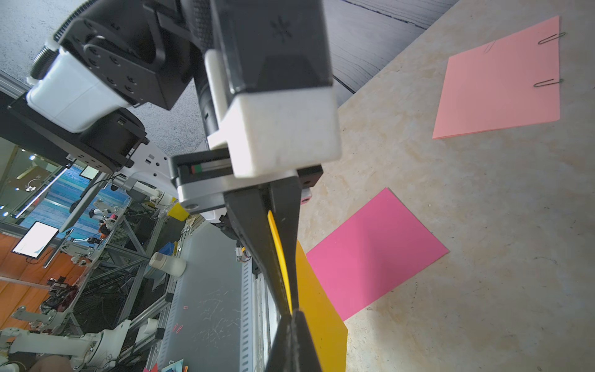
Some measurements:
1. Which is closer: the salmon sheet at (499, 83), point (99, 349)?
the salmon sheet at (499, 83)
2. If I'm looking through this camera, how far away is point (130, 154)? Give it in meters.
roughly 0.341 m
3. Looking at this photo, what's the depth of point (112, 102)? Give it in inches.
roughly 8.9 in
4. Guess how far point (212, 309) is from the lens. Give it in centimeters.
roughly 56.7 cm
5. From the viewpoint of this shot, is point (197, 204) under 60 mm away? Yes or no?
no
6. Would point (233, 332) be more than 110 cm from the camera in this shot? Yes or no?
no
